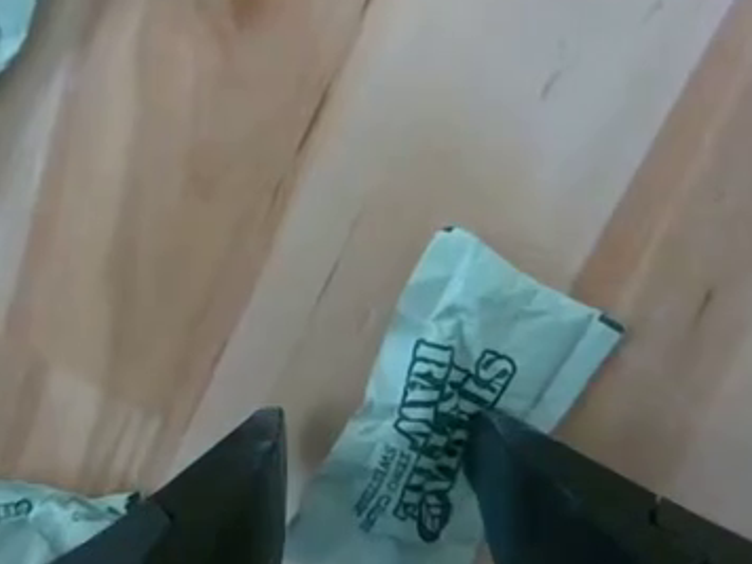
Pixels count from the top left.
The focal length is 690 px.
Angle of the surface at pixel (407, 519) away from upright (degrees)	82
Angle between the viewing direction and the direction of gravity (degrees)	9
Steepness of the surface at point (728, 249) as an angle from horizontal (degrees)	0
